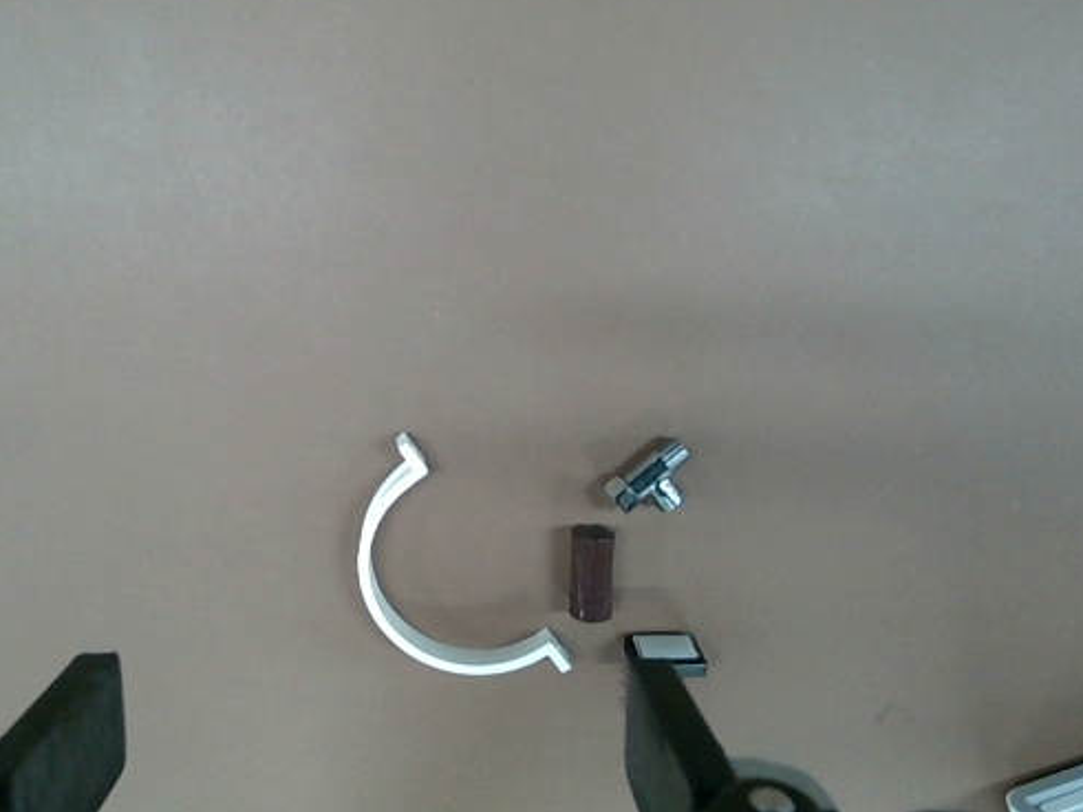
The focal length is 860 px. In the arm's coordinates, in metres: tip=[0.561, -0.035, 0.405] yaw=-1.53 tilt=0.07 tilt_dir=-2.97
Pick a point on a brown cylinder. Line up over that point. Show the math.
Brown cylinder: pixel (590, 539)
Spot straight below the gripper: (407, 381)
Error right in the picture ~ 0.120 m
Error up in the picture ~ -0.107 m
Picture right, in the arm's axes = (cos(yaw), sin(yaw)) = (cos(-1.53), sin(-1.53)) = (0.041, -0.999)
Picture up, in the arm's axes = (-sin(yaw), cos(yaw)) = (0.999, 0.041)
Move = error right * picture right + error up * picture up = 0.120 * (0.041, -0.999) + (-0.107) * (0.999, 0.041) = (-0.102, -0.124) m
Target = tip + move = (0.561, -0.035) + (-0.102, -0.124) = (0.459, -0.159) m
Length of the move = sqrt((-0.102)**2 + (-0.124)**2) = 0.161 m
Lined up before the move (within 0.02 m)? 0.161 >= 0.02, so no
